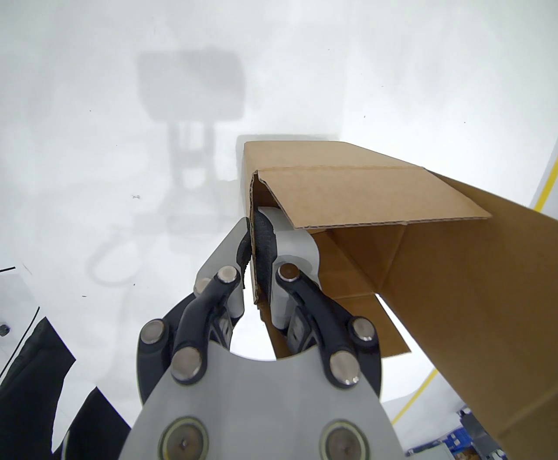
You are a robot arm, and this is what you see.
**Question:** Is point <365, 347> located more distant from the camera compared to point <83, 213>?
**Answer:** Nope.

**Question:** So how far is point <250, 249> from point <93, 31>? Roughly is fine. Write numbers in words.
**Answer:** Seventeen centimetres.

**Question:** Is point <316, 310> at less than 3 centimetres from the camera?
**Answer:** Nope.

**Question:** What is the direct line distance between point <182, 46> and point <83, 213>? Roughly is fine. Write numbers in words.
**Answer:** Fifteen centimetres.

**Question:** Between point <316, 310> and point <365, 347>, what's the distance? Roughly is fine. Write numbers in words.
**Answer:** Two centimetres.

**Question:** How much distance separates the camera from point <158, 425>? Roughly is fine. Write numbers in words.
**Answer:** Five centimetres.

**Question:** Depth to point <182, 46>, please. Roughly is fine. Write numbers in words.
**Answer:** Thirteen centimetres.

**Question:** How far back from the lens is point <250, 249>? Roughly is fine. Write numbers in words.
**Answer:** Eleven centimetres.

